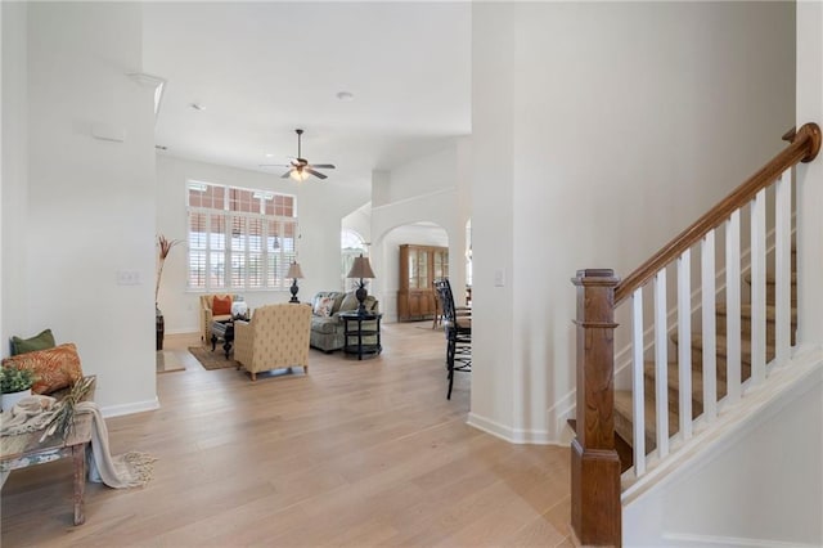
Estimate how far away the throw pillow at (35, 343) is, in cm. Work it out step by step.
Edges: (9, 347), (54, 337)
Actual size ≈ 30.9 cm
Size in pixels = sqrt((54 - 9)^2 + (347 - 337)^2) = 46 px
Focal length ≈ 370 px
Distance = focal length * actual size / size in pixels = 370 * 30.9 / 46 = 248.5 cm
